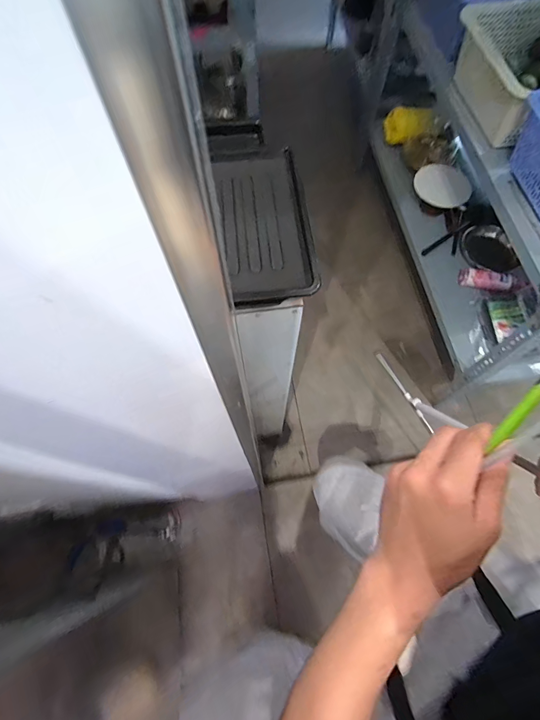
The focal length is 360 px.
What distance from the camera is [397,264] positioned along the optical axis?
55.85 inches

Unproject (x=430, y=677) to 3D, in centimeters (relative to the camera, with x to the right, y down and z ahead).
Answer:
(20.4, 40.4, 46.2)

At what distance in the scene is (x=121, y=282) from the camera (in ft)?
3.139

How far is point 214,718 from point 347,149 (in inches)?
72.99

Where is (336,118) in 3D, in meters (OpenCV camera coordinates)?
(0.291, -1.058, 1.590)

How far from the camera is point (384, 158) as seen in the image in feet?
4.539

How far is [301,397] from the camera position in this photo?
1.262m

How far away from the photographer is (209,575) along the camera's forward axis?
104.6 cm

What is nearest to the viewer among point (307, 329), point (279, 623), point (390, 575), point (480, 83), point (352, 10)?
point (390, 575)

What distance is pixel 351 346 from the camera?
1.339 m

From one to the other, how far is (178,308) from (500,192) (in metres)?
0.866

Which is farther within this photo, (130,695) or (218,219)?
(130,695)

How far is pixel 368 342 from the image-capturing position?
1335 millimetres

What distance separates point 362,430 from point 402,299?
0.537 meters

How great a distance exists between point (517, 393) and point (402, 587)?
1.193 m

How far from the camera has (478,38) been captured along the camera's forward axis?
0.818 metres

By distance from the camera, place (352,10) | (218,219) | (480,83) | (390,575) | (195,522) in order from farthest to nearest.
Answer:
1. (352,10)
2. (195,522)
3. (480,83)
4. (218,219)
5. (390,575)

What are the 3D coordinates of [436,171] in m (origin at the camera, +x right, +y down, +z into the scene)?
(0.547, -0.618, 1.192)

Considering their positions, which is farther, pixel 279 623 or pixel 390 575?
pixel 279 623

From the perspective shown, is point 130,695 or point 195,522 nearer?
point 130,695

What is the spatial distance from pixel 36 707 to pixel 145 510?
0.444 metres

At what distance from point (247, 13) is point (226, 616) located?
1747mm

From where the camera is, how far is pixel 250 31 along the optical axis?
3.633 feet
